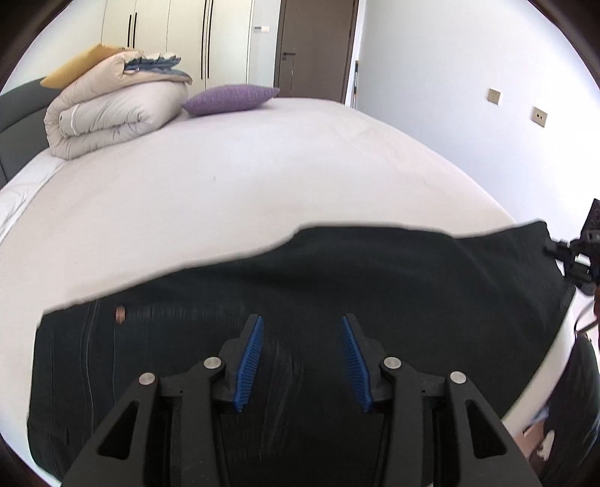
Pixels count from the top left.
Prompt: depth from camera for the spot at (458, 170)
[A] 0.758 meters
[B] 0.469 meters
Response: B

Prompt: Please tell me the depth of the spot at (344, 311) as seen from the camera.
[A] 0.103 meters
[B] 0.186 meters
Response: B

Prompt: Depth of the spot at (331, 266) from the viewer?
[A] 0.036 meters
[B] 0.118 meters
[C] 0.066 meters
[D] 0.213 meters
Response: D

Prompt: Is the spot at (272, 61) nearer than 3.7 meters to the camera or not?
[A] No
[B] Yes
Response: B

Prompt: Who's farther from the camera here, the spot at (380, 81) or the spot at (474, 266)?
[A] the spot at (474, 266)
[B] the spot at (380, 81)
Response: B

